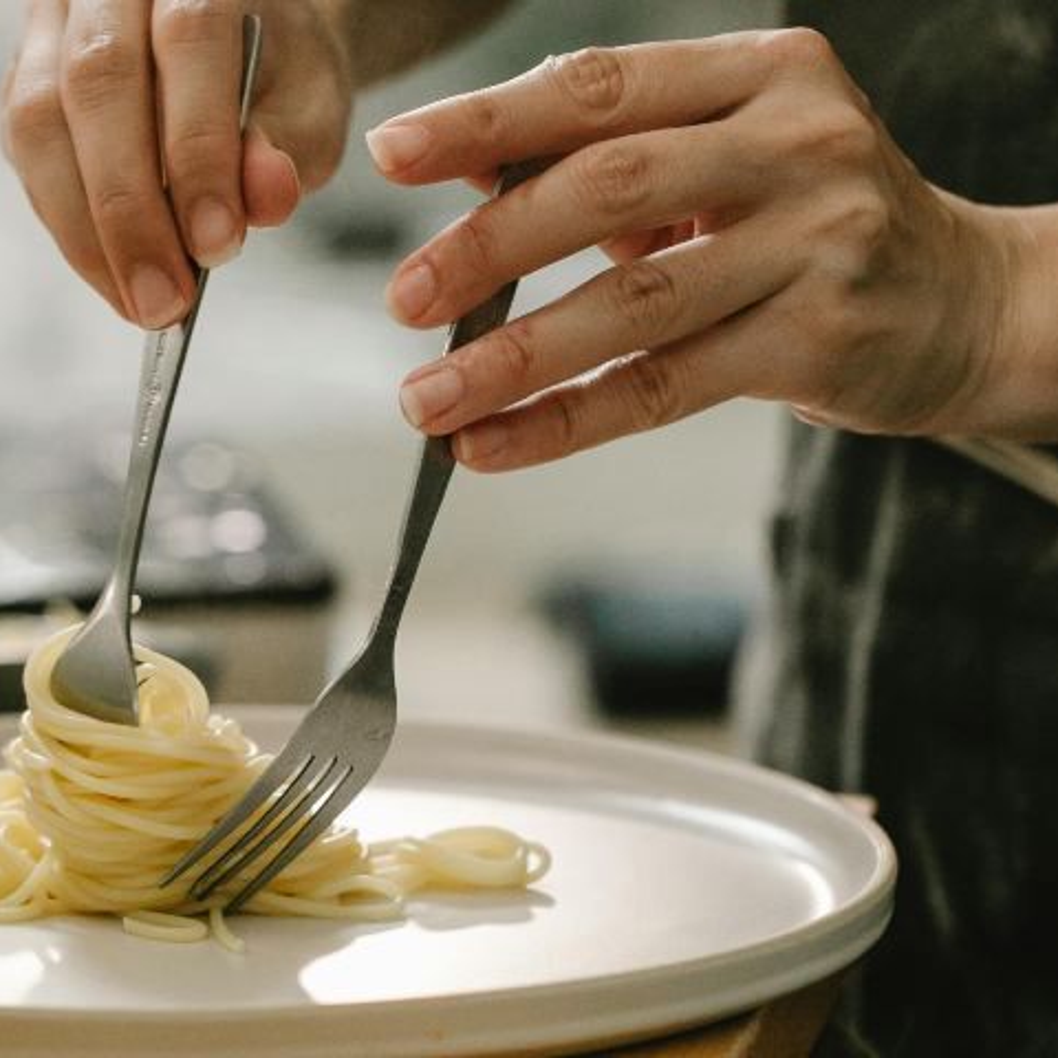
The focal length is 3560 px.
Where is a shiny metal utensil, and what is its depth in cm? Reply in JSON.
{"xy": [347, 697], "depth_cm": 82.1}
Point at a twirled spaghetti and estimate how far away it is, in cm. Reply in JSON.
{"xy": [162, 810], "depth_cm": 84.4}
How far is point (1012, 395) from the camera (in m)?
0.868
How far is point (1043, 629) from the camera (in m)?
0.992
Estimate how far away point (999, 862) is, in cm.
100.7
